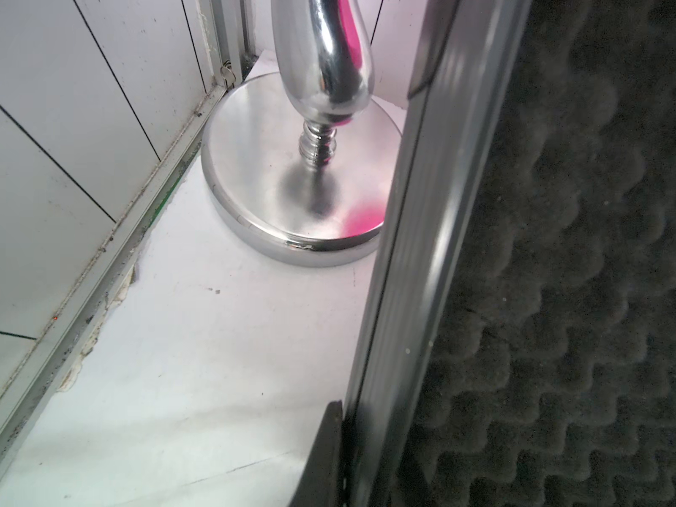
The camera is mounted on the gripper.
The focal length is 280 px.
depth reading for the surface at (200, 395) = 15 cm
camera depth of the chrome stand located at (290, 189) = 18 cm
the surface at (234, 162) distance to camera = 18 cm
